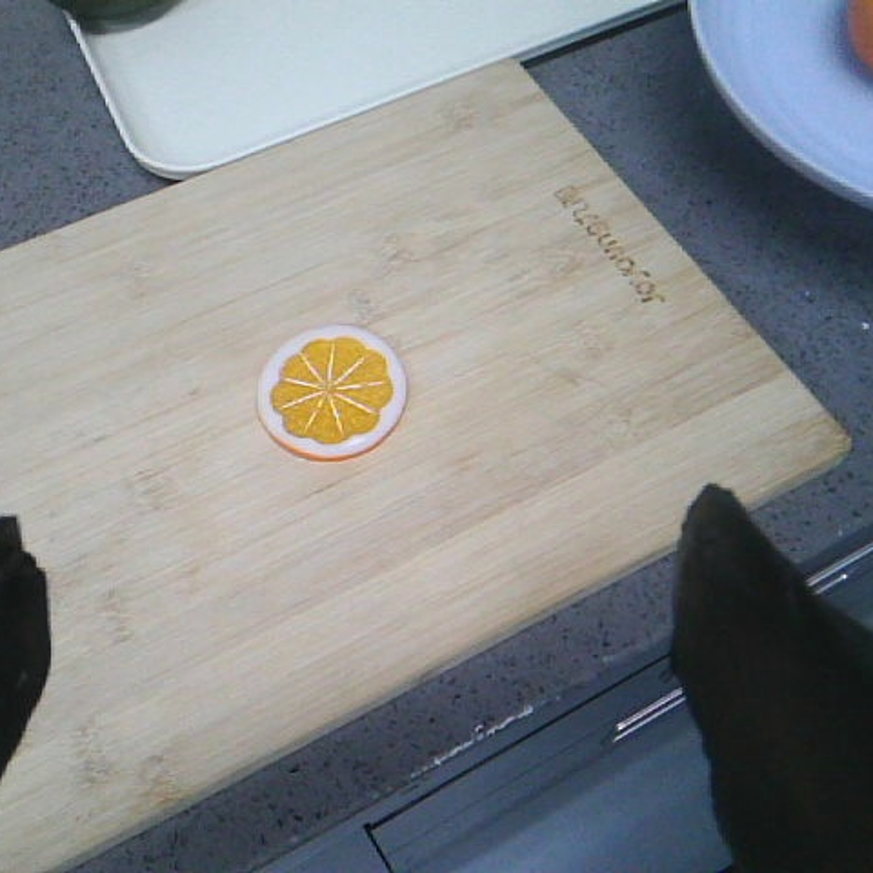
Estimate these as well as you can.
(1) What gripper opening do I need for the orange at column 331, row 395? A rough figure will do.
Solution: 6cm
